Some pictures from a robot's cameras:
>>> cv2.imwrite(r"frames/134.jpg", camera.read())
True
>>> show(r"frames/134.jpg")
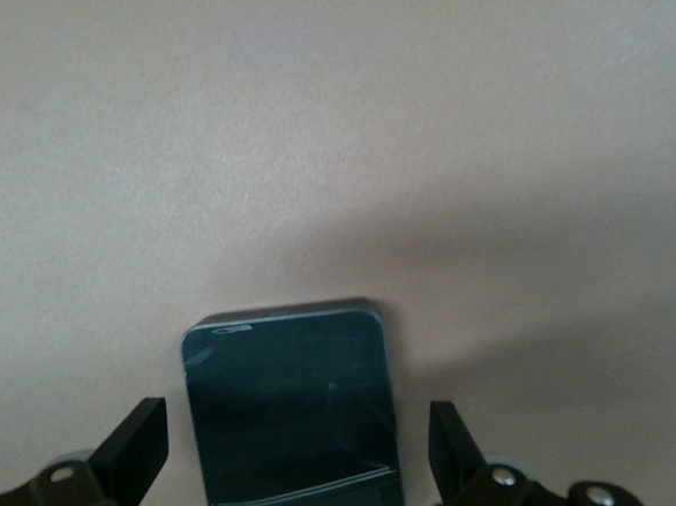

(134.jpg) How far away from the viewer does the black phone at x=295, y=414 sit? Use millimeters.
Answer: 160mm
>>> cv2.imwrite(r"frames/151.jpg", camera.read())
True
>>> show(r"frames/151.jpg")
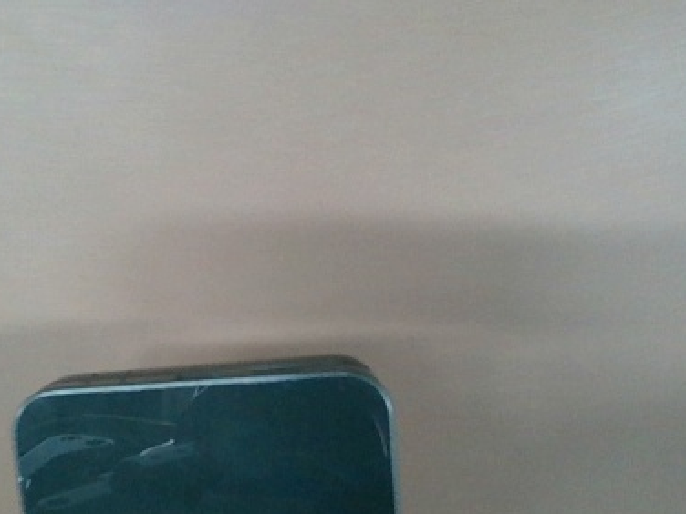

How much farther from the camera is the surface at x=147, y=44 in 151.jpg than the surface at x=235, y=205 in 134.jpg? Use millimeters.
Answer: 28mm
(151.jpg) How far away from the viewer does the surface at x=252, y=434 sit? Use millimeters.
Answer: 132mm
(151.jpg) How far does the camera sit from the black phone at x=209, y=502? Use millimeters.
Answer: 132mm
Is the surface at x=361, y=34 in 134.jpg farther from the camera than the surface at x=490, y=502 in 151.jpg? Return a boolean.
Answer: false
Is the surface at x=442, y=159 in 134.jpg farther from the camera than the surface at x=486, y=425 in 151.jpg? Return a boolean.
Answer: false
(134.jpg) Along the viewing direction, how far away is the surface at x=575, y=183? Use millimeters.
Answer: 159mm
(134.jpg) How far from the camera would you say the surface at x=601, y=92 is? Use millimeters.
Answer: 155mm
